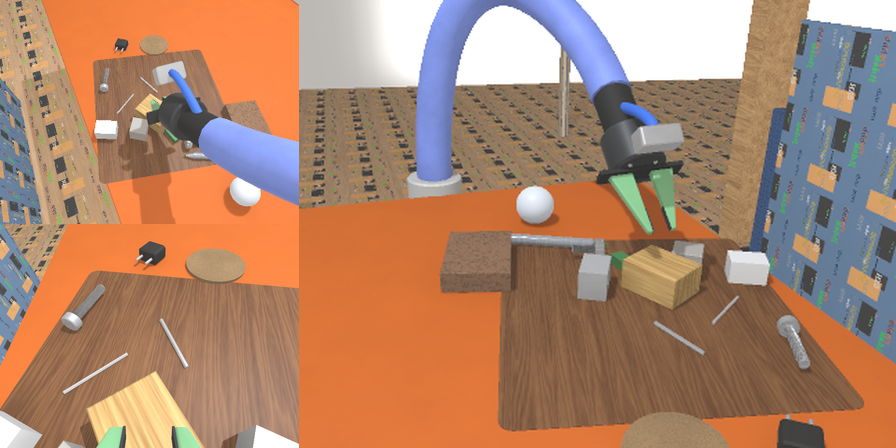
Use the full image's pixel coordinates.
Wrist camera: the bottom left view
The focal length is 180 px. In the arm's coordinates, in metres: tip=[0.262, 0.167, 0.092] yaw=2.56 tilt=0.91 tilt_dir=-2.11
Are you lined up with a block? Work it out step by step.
Block: pixel (140, 414)
Where the gripper would land if it went straight down: (152, 442)
Offset right in the picture ≈ -0.009 m
Offset up in the picture ≈ 0.017 m
Picture right, in the arm's axes = (cos(yaw), sin(yaw)) = (cos(2.56), sin(2.56)) = (-0.836, 0.549)
Picture up, in the arm's axes = (-sin(yaw), cos(yaw)) = (-0.549, -0.836)
Move = offset right * picture right + offset up * picture up = -0.009 * (-0.836, 0.549) + 0.017 * (-0.549, -0.836) = (-0.002, -0.019) m
Target = tip + move = (0.262, 0.167) + (-0.002, -0.019) = (0.260, 0.148) m
Distance to move = sqrt((-0.002)^2 + (-0.019)^2) = 0.019 m
Lined up (within 0.02 m)? 0.019 < 0.02, so yes
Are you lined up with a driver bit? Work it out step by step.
Driver bit: pixel (95, 373)
Where the gripper would land if it went straight down: (152, 442)
Offset right in the picture ≈ -0.061 m
Offset up in the picture ≈ 0.065 m
Picture right, in the arm's axes = (cos(yaw), sin(yaw)) = (cos(2.56), sin(2.56)) = (-0.836, 0.549)
Picture up, in the arm's axes = (-sin(yaw), cos(yaw)) = (-0.549, -0.836)
Move = offset right * picture right + offset up * picture up = -0.061 * (-0.836, 0.549) + 0.065 * (-0.549, -0.836) = (0.015, -0.088) m
Target = tip + move = (0.262, 0.167) + (0.015, -0.088) = (0.277, 0.079) m
Distance to move = sqrt(0.015^2 + (-0.088)^2) = 0.089 m
Lined up (within 0.02 m)? 0.089 >= 0.02, so no
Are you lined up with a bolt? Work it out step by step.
Bolt: pixel (75, 317)
Where the gripper would land if it went straight down: (152, 442)
Offset right in the picture ≈ -0.090 m
Offset up in the picture ≈ 0.128 m
Picture right, in the arm's axes = (cos(yaw), sin(yaw)) = (cos(2.56), sin(2.56)) = (-0.836, 0.549)
Picture up, in the arm's axes = (-sin(yaw), cos(yaw)) = (-0.549, -0.836)
Move = offset right * picture right + offset up * picture up = -0.090 * (-0.836, 0.549) + 0.128 * (-0.549, -0.836) = (0.005, -0.156) m
Target = tip + move = (0.262, 0.167) + (0.005, -0.156) = (0.267, 0.011) m
Distance to move = sqrt(0.005^2 + (-0.156)^2) = 0.156 m
Lined up (within 0.02 m)? 0.156 >= 0.02, so no
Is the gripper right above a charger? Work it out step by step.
Charger: pixel (152, 253)
Where the gripper would land if it went straight down: (152, 442)
Offset right in the picture ≈ -0.001 m
Offset up in the picture ≈ 0.260 m
Picture right, in the arm's axes = (cos(yaw), sin(yaw)) = (cos(2.56), sin(2.56)) = (-0.836, 0.549)
Picture up, in the arm's axes = (-sin(yaw), cos(yaw)) = (-0.549, -0.836)
Move = offset right * picture right + offset up * picture up = -0.001 * (-0.836, 0.549) + 0.260 * (-0.549, -0.836) = (-0.142, -0.218) m
Target = tip + move = (0.262, 0.167) + (-0.142, -0.218) = (0.120, -0.051) m
Distance to move = sqrt((-0.142)^2 + (-0.218)^2) = 0.260 m
Lined up (within 0.02 m)? 0.260 >= 0.02, so no
